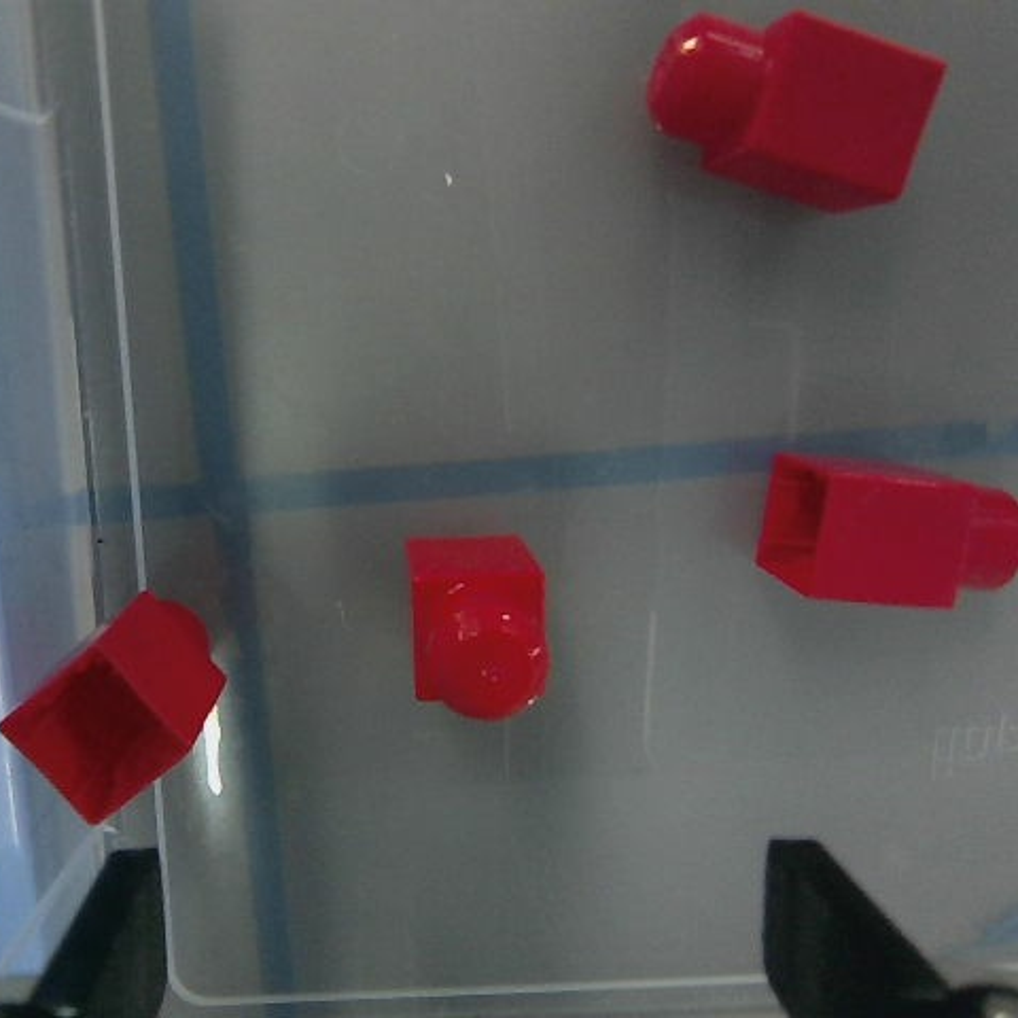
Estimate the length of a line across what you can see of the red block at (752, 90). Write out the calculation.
Physical size ≈ 5.9 cm
Edges: (658, 59), (916, 145)
Apparent size = √((916 - 658)² + (145 - 59)²) = 272 px
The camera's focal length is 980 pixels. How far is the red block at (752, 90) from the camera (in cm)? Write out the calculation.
Depth = focal length × physical size / apparent size = 980 × 5.9 / 272 = 21.3 cm
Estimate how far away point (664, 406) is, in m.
0.260
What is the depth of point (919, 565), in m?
0.229
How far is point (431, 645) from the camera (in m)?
0.215
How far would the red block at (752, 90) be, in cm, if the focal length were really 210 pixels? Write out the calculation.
Depth = focal length × physical size / apparent size = 210 × 5.9 / 272 = 4.6 cm
